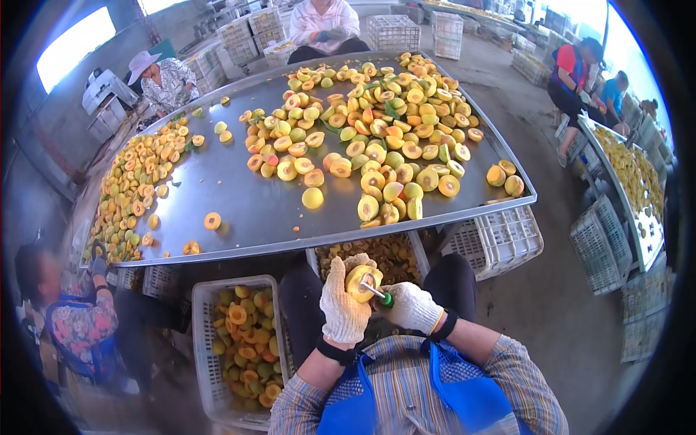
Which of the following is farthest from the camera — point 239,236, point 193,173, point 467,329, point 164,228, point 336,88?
point 336,88

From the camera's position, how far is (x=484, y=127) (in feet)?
2.30

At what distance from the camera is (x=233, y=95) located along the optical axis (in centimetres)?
106.9

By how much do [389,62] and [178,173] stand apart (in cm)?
125.2

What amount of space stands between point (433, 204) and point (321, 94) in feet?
2.30

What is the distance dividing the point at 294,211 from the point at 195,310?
0.53m

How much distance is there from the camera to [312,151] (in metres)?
0.73

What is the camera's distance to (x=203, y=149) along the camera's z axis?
845 mm

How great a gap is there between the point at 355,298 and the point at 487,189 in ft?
1.82

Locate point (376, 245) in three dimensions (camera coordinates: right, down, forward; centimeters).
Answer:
(11.8, 10.1, 74.2)

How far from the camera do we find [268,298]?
70.3 cm

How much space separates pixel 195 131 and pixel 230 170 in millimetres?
494

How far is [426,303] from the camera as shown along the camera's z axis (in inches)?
13.91

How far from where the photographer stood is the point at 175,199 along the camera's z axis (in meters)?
0.73

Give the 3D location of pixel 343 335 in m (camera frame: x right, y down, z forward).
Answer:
(0.004, 0.182, 0.302)

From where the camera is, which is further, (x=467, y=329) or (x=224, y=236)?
(x=224, y=236)

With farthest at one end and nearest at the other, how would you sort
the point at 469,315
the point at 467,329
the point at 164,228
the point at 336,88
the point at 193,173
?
the point at 336,88
the point at 193,173
the point at 164,228
the point at 469,315
the point at 467,329

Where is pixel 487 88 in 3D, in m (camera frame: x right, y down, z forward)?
(1.378, -1.203, 1.500)

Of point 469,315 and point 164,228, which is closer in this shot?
point 469,315

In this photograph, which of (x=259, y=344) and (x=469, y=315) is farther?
(x=259, y=344)

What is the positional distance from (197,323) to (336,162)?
0.74 meters

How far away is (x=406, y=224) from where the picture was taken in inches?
19.77

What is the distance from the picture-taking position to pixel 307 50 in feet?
4.06
